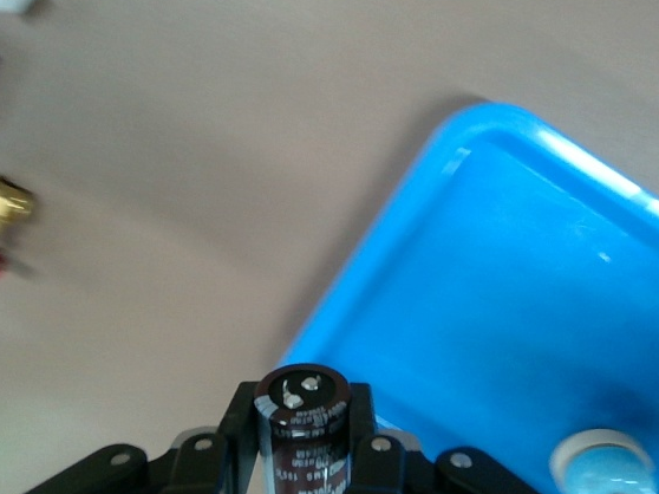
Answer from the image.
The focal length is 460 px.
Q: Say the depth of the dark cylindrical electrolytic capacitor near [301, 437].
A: approx. 0.131 m
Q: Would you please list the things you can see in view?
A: I can see a blue tray, a dark capacitor, black gripper fingers, a round light blue object with a whitish rim, and a gold-coloured object at the left edge.
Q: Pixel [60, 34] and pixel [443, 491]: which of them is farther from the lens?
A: pixel [60, 34]
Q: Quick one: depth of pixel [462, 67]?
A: approx. 0.270 m
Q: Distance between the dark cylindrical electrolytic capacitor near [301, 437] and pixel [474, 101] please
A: approx. 0.224 m
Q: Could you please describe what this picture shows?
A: A black gripper holds a dark cylindrical capacitor near a shiny blue tray on a plain light surface, with a few other objects partly in view at the edges.
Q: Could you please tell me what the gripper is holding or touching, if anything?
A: The gripper is holding a dark cylindrical capacitor with light printing on its side.
